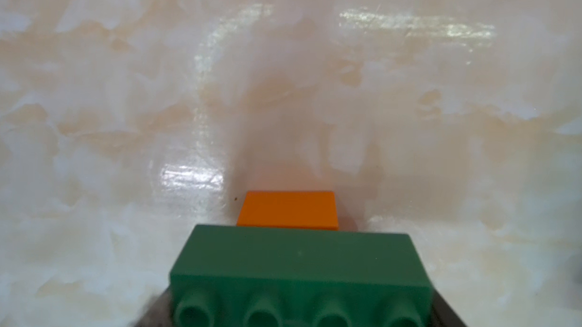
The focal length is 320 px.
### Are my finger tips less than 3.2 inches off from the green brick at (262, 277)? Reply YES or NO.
YES

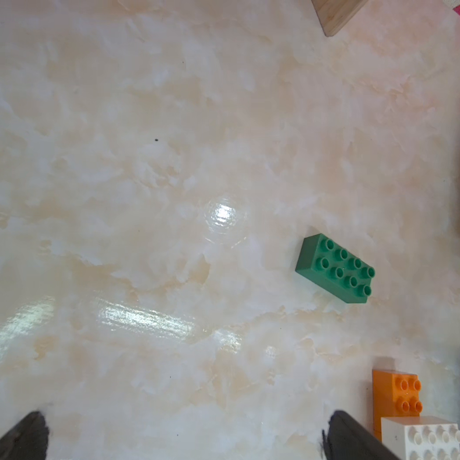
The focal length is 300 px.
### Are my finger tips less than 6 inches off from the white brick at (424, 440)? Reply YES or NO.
NO

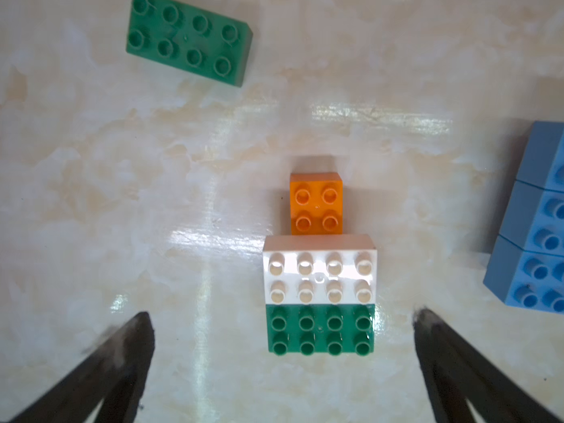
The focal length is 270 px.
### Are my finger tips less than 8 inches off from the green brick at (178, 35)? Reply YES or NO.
YES

